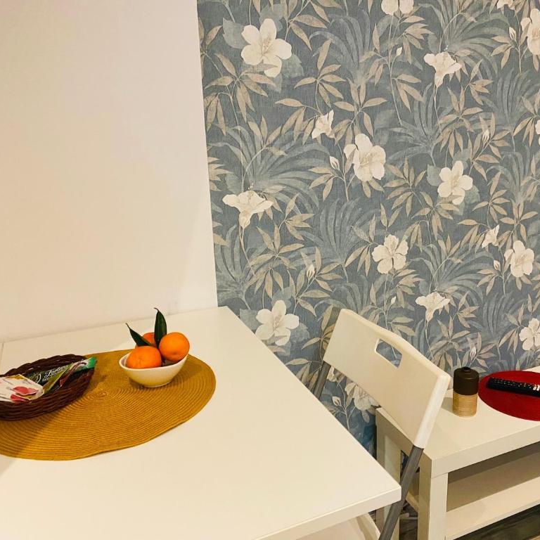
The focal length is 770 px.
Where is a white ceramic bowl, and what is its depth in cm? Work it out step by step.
Pixel: (152, 373)
Edge pixels: (123, 370), (177, 373)
Size in the image = √((177 − 123)² + (373 − 370)²) = 54 px
Real size ≈ 11.0 cm
Distance = focal length × real size / size in the image = 770 × 11.0 / 54 = 156.9 cm
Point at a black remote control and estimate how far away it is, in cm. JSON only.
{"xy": [526, 389], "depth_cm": 226.6}
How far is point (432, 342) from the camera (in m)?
2.349
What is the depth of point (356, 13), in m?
1.998
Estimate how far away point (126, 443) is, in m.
1.412
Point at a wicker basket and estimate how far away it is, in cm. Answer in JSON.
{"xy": [48, 397], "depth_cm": 148.6}
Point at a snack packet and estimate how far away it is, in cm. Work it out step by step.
Pixel: (60, 373)
Edge pixels: (31, 380), (95, 361)
Size in the image = √((95 − 31)² + (380 − 361)²) = 67 px
Real size ≈ 13.5 cm
Distance = focal length × real size / size in the image = 770 × 13.5 / 67 = 155.1 cm
